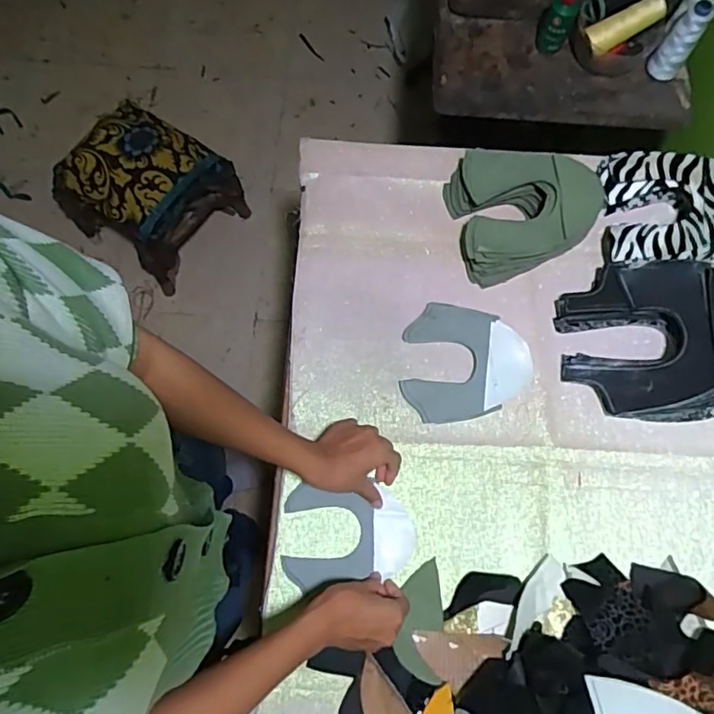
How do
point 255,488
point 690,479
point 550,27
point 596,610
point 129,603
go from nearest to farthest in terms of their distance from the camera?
1. point 129,603
2. point 596,610
3. point 690,479
4. point 550,27
5. point 255,488

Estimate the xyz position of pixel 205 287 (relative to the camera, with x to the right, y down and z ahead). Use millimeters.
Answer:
(-437, -199, 1604)

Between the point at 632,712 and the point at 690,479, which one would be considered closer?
the point at 632,712

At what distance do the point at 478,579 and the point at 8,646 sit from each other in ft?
1.691

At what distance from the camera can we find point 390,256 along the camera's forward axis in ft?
2.546

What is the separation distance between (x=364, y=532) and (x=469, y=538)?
0.125 meters

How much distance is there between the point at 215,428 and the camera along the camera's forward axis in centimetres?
50.3

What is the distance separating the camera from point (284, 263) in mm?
1574

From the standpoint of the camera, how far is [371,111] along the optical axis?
69.93 inches

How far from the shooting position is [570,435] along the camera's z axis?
696mm

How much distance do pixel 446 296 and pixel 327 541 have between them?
34.6cm

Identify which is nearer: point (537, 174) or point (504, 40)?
point (537, 174)

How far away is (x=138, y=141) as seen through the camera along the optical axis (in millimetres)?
1281

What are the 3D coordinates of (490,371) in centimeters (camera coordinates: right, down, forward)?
(16.8, 1.9, 70.4)

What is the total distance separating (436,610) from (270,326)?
3.442 feet

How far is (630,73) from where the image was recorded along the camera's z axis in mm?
864

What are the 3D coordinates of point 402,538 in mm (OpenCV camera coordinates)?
(53, 211, 649)

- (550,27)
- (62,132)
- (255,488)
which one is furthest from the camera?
(62,132)

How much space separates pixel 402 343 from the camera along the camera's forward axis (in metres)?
0.730

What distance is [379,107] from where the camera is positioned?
5.764ft

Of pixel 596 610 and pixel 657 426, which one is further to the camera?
pixel 657 426

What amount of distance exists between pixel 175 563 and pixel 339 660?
387 millimetres

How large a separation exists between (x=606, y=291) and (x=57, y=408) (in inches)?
26.07
